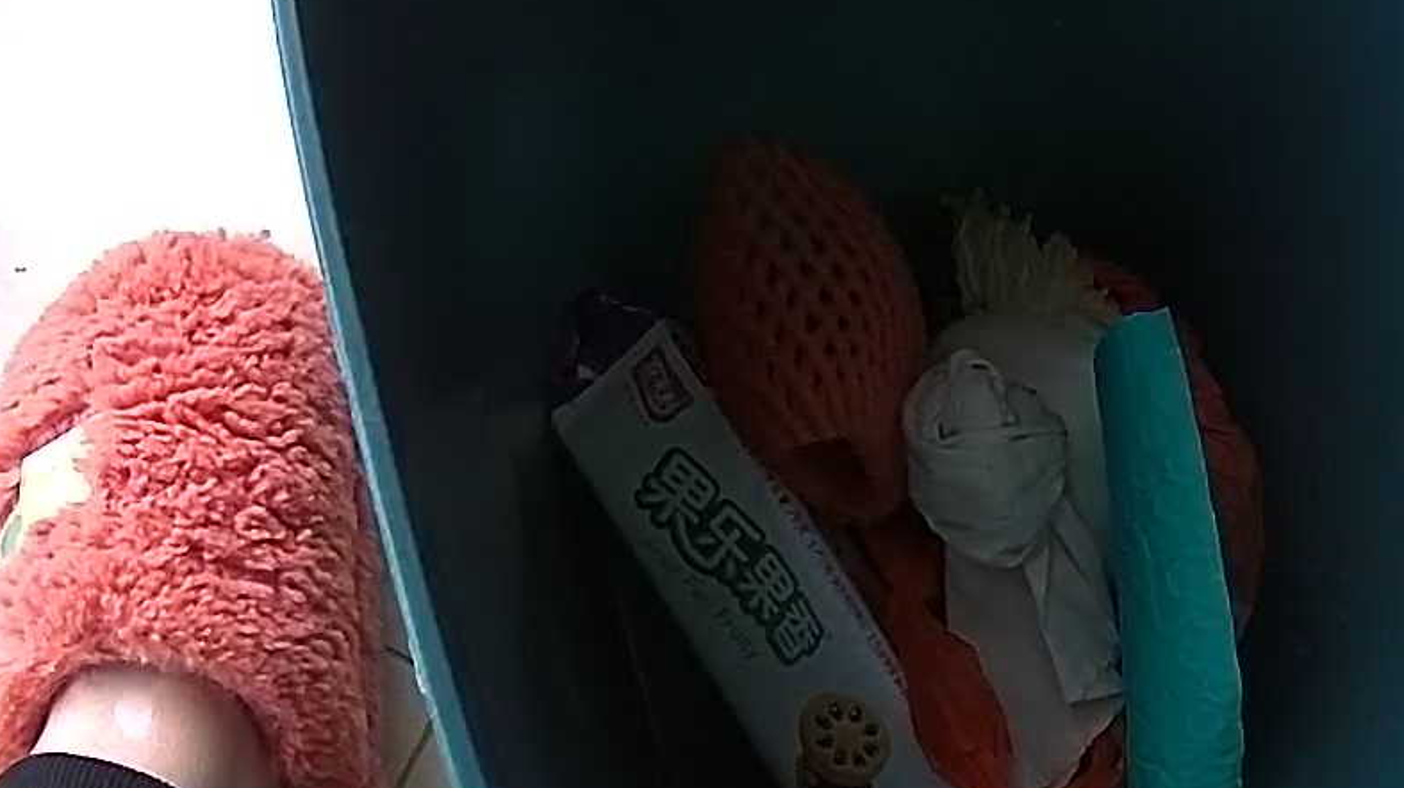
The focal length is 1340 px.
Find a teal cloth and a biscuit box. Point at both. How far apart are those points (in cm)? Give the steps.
Teal cloth: at (1169, 558), depth ≈ 32.3 cm
Biscuit box: at (723, 542), depth ≈ 36.1 cm
Difference in the image plane ≈ 11.4 cm
Depth difference = 36.1 - 32.3 = 3.8 cm
Distance = sqrt(difference in the image plane^2 + depth difference^2) = sqrt(11.4^2 + 3.8^2) = 12.0 cm
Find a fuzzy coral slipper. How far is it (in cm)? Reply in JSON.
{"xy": [168, 478], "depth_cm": 35.9}
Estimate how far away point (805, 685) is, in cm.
35.3
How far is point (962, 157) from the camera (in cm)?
35.8
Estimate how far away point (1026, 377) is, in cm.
36.3
